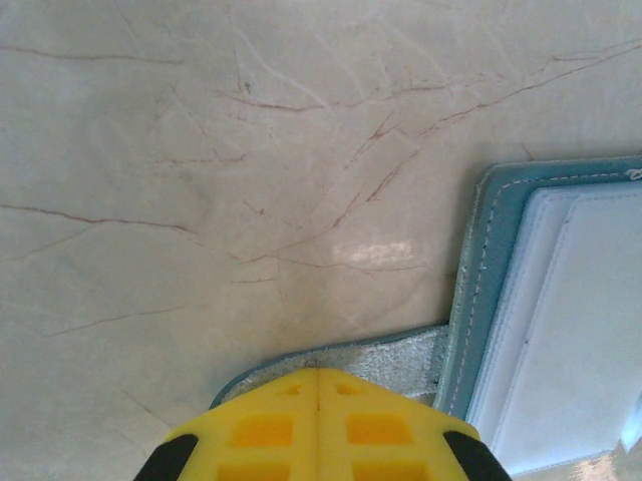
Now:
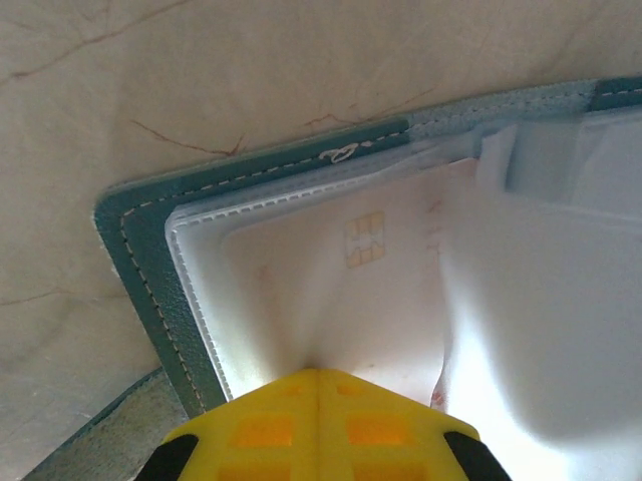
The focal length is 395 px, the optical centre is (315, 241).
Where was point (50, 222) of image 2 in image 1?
[445, 211]
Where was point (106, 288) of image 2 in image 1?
[450, 267]
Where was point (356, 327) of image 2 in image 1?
[597, 326]
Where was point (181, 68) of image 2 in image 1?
[561, 111]
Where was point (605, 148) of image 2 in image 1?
out of view
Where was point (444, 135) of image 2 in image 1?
out of view
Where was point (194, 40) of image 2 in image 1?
[576, 93]
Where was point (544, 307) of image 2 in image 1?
out of view
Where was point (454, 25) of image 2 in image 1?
out of view
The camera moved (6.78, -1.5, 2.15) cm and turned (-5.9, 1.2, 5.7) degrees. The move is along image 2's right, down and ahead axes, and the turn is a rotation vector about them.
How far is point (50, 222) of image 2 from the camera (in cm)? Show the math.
In image 1: (445, 211)
Lens distortion: small
Without the rotation = (445, 211) rotated by (5.9, -1.2, -5.7) degrees = (432, 157)
Shift in x = 432 - 50 = 382 px
Pixels from centre = 432 - 315 = 117 px
Depth = (focal length * move right - pixels from centre * move ahead) / shift = (395 * 6.78 - 117 * 2.15) / 382 = (2678.1 - 251.55) / 382 = 2426.55 / 382 = 6.4 cm
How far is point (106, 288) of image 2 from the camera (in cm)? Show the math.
In image 1: (450, 267)
Lens distortion: small
Without the rotation = (450, 267) rotated by (5.9, -1.2, -5.7) degrees = (441, 213)
Shift in x = 441 - 106 = 335 px
Pixels from centre = 441 - 315 = 126 px
Depth = (focal length * move right - pixels from centre * move ahead) / shift = (395 * 6.78 - 126 * 2.15) / 335 = (2678.1 - 270.9) / 335 = 2407.2 / 335 = 7.2 cm
